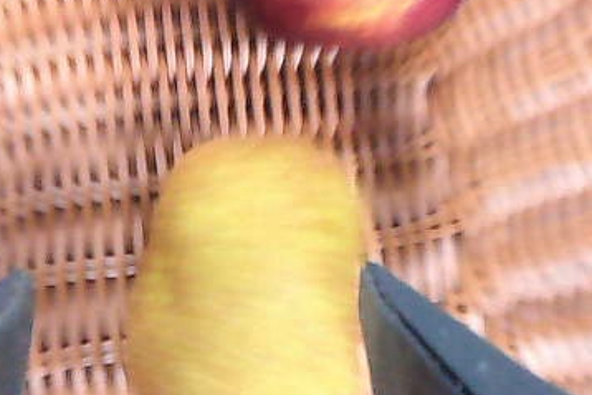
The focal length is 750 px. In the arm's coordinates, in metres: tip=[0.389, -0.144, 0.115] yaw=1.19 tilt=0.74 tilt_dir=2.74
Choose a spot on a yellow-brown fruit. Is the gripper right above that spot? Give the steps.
Yellow-brown fruit: pixel (245, 290)
Going straight down, the gripper lands at: (201, 316)
Error right in the picture ≈ 0.010 m
Error up in the picture ≈ 0.005 m
Picture right, in the arm's axes = (cos(yaw), sin(yaw)) = (cos(1.19), sin(1.19)) = (0.372, 0.928)
Picture up, in the arm's axes = (-sin(yaw), cos(yaw)) = (-0.928, 0.372)
Move = error right * picture right + error up * picture up = 0.010 * (0.372, 0.928) + 0.005 * (-0.928, 0.372) = (-0.001, 0.011) m
Target = tip + move = (0.389, -0.144) + (-0.001, 0.011) = (0.388, -0.133) m
Length of the move = sqrt((-0.001)^2 + 0.011^2) = 0.011 m
Lined up (within 0.02 m)? 0.011 < 0.02, so yes
